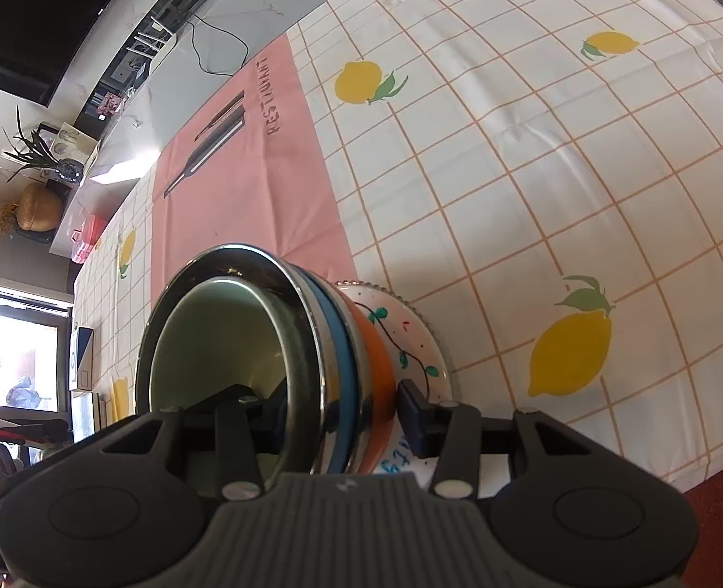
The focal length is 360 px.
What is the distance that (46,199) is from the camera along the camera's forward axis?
1558mm

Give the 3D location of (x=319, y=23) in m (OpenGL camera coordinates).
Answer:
(-0.048, 0.334, -0.353)

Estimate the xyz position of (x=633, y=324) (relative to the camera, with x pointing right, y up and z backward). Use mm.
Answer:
(143, -15, -149)

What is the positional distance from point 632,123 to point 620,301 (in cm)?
11.6

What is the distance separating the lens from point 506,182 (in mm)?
203

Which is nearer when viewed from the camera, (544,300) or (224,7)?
(544,300)

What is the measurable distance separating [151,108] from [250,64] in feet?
4.230

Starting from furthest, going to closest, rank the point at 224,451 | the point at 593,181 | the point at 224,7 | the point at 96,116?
the point at 96,116
the point at 224,7
the point at 593,181
the point at 224,451

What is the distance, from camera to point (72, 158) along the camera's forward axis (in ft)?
4.696

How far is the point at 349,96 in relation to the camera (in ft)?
0.953

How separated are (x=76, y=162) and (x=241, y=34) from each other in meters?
1.194

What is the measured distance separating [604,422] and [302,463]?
151 millimetres

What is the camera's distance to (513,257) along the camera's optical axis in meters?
0.193

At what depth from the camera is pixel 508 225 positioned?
198mm

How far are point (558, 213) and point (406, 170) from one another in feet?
0.358

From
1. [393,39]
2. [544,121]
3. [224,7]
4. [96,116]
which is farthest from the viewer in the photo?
[96,116]

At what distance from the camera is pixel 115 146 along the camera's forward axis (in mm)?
1378

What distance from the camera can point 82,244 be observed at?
1.581m

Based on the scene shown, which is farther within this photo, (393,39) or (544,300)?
(393,39)

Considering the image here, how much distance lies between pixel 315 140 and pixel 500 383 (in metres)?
0.247

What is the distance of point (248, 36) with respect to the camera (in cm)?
113.6

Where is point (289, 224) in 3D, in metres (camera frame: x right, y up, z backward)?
(-0.059, 0.057, -0.293)

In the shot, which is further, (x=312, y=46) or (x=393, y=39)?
(x=312, y=46)
